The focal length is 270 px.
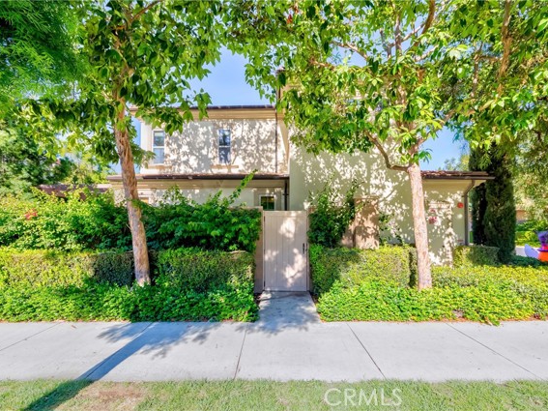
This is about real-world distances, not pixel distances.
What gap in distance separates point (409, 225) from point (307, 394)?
6750mm

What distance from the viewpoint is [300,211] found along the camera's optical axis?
727 centimetres

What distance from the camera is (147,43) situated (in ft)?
12.1

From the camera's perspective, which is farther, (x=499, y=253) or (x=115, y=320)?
(x=499, y=253)

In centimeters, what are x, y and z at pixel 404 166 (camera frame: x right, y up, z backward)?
(300, 89, -598)

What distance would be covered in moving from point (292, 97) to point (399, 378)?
4.66m

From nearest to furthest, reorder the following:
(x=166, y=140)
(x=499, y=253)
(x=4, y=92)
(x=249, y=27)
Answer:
(x=4, y=92), (x=249, y=27), (x=499, y=253), (x=166, y=140)

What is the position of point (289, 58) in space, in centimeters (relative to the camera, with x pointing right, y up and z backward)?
(31, 282, -512)

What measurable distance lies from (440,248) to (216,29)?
28.0 ft

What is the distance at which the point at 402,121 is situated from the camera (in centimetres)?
466

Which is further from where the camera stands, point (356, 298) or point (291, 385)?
point (356, 298)

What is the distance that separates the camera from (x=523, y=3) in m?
3.75

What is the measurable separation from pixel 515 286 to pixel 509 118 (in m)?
3.35

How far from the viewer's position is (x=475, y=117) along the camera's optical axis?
4752mm

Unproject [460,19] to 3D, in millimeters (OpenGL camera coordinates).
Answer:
(2979, 2959, -4114)

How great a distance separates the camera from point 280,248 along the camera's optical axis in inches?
282

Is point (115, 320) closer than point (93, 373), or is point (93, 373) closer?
point (93, 373)

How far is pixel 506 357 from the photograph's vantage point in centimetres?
361

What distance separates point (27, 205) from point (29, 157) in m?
11.5

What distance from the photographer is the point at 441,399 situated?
2.75 metres

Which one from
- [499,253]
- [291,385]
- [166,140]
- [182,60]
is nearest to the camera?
[291,385]

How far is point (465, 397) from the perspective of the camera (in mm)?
2776

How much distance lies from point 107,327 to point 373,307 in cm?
487
